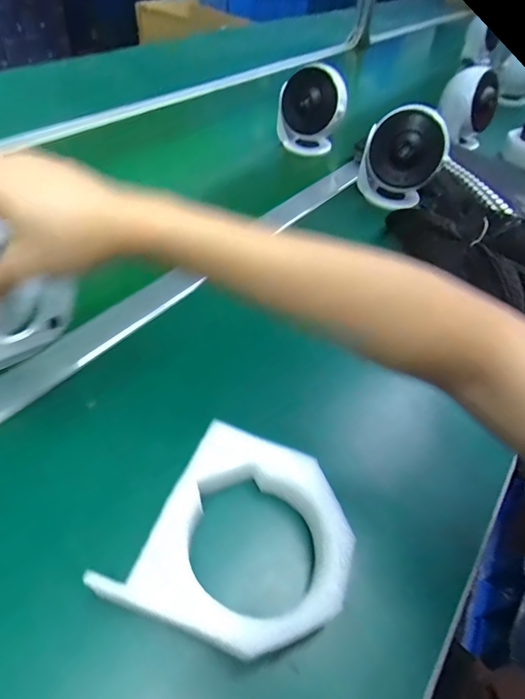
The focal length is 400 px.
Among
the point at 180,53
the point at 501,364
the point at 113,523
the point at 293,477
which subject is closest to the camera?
the point at 501,364

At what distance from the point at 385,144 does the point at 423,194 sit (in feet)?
0.378

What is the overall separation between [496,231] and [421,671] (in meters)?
0.441

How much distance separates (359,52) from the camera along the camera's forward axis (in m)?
1.235

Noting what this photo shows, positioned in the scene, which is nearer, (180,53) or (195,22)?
(180,53)

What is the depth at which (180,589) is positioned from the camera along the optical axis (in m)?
0.228

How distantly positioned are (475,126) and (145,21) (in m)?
1.440

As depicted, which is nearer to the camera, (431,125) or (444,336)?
(444,336)

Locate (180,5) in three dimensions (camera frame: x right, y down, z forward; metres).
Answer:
(-0.343, -1.439, 1.673)

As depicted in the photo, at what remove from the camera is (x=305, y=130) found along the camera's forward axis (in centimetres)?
67.6

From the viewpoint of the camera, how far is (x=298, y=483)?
0.890ft

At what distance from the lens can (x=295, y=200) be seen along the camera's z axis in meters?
0.715

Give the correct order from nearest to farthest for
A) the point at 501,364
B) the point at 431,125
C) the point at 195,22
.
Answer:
1. the point at 501,364
2. the point at 431,125
3. the point at 195,22

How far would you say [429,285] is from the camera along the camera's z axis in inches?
8.23

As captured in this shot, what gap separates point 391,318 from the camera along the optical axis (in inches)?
8.69

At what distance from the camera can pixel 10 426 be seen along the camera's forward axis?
1.051 feet

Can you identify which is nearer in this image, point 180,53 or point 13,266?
point 13,266

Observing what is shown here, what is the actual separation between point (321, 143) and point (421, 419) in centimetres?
56.6

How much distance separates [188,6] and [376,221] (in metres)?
1.791

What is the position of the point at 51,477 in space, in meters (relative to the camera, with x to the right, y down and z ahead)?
(-0.171, 0.104, 0.325)

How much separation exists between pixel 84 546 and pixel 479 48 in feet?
4.836

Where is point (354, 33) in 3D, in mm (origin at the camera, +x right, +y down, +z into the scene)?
(275, -942, 1193)

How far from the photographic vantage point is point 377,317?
0.743 ft
